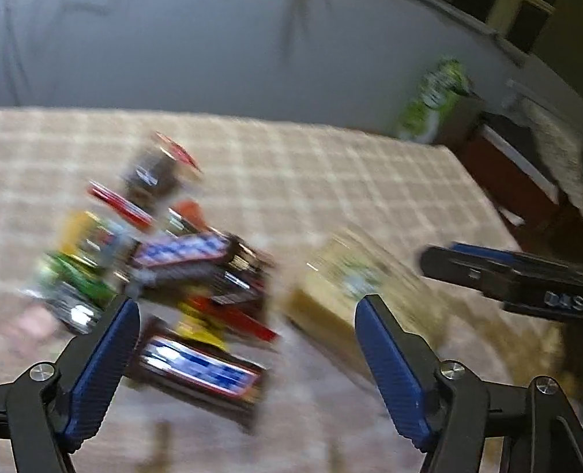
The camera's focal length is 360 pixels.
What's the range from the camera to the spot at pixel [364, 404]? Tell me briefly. About 0.206 meters from the camera.
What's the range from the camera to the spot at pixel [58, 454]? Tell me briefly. About 0.045 meters from the camera.
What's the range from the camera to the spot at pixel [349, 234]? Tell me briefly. About 0.256 meters from the camera.
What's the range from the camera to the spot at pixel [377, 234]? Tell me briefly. About 0.318 meters from the camera.
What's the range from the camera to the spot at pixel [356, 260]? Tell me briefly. About 0.239 meters from the camera.
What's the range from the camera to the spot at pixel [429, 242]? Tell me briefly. About 0.335 meters from the camera.
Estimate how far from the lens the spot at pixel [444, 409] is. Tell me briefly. 0.067 meters or so.
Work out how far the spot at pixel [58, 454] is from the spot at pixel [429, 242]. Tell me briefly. ~0.342 meters
